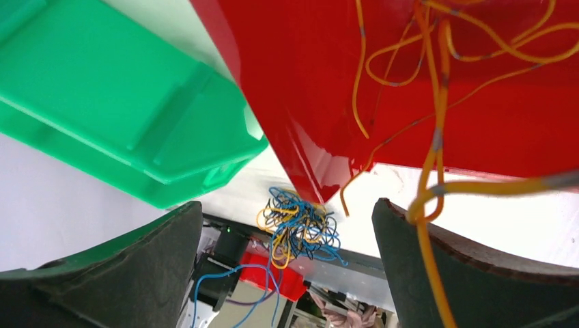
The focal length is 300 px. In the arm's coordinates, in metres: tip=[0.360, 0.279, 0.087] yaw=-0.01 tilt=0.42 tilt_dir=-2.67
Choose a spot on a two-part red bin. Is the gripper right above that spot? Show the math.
Two-part red bin: at (320, 147)
Spot straight below the gripper: (328, 107)
Gap right in the picture ≈ 0.012 m (measured in the arm's xy plane; from this camera angle, the point appears left of the landing spot)
Gap up in the picture ≈ 0.060 m (measured in the arm's xy plane; from this camera angle, the point appears below the landing spot)
Picture right, in the arm's axes = (cos(yaw), sin(yaw)) = (cos(-0.01), sin(-0.01)) = (1.000, -0.010)
Picture up, in the arm's axes = (-sin(yaw), cos(yaw)) = (0.010, 1.000)
Move = gap right × picture right + gap up × picture up = 0.012 × (1.000, -0.010) + 0.060 × (0.010, 1.000) = (0.013, 0.060) m
New position = tip + move = (0.360, 0.279) + (0.013, 0.060) = (0.373, 0.339) m
Length of the move = √(0.013² + 0.060²) = 0.061 m
Lined up (within 0.02 m)? 0.061 ≥ 0.02, so no
